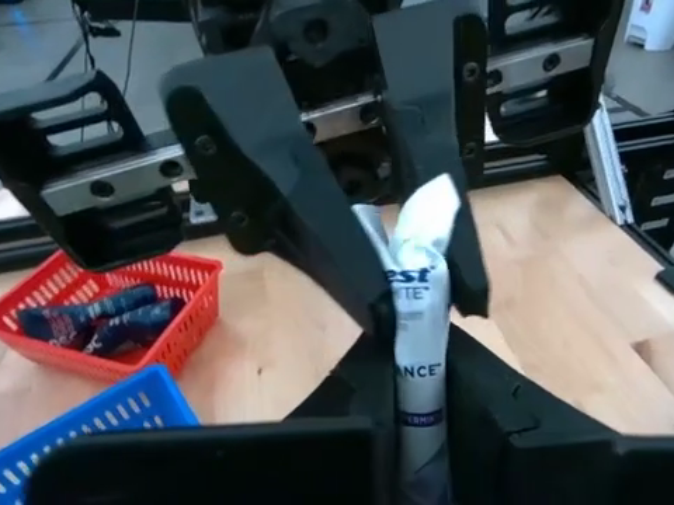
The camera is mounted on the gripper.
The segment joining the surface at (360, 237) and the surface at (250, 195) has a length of 5.3 cm.
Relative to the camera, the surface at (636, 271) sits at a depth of 40.8 cm.
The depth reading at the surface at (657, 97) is 254.6 cm.
